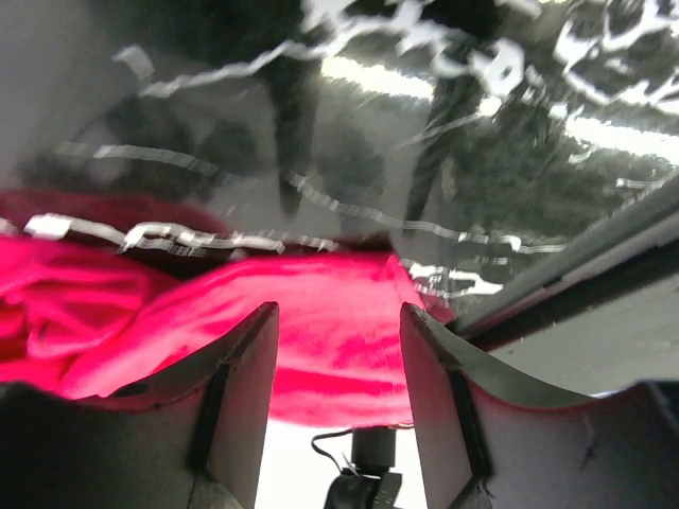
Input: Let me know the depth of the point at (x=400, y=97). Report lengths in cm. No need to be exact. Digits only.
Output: 8
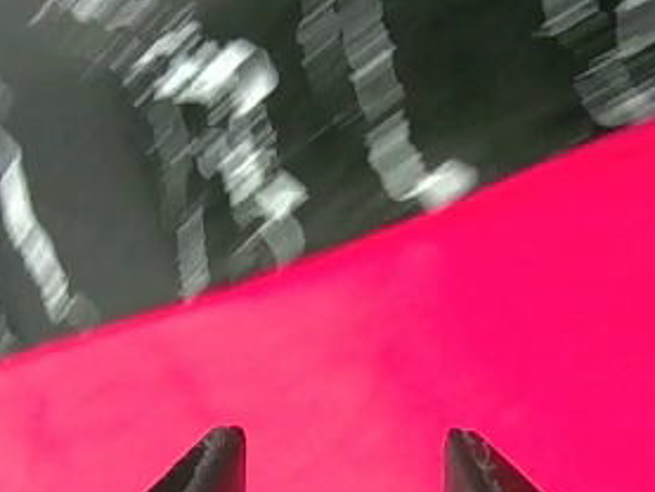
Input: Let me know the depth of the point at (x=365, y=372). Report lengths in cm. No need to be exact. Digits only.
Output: 24
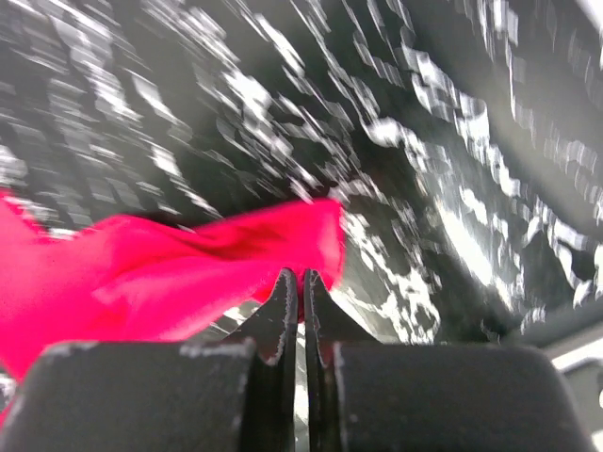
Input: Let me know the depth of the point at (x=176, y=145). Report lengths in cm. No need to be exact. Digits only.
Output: 40
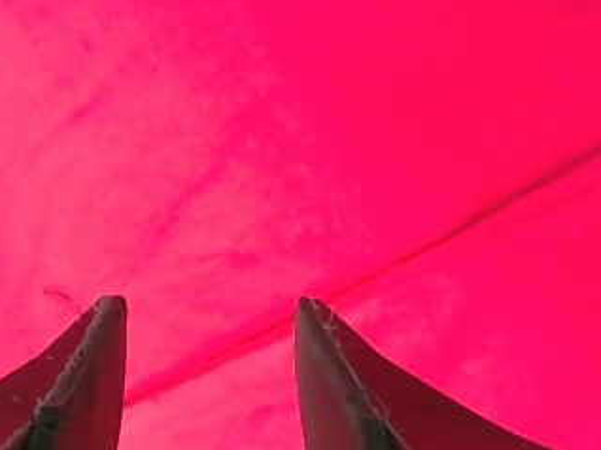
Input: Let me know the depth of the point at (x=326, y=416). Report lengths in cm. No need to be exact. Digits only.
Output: 11
